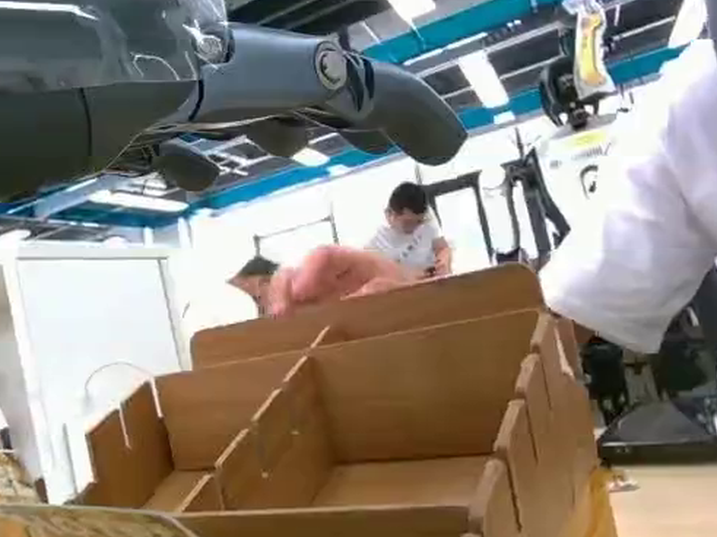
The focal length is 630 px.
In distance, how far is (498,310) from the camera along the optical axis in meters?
0.260

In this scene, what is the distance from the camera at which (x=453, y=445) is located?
255 mm

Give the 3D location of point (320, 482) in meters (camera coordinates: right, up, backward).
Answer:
(-0.016, -0.091, -0.261)

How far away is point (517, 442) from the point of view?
0.167m

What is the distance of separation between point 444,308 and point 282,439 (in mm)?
88

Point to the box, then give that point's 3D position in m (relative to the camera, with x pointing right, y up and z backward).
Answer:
[362, 384], at (0.001, -0.050, -0.267)

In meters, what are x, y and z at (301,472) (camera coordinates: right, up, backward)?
(-0.024, -0.083, -0.250)

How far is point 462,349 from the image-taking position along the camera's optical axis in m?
0.249

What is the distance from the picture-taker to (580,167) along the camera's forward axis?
5.868ft

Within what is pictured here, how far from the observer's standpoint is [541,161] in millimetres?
1842

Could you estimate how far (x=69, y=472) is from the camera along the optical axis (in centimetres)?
49.3

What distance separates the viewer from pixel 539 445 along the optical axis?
0.600 feet

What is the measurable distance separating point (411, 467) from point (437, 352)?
5.0 cm
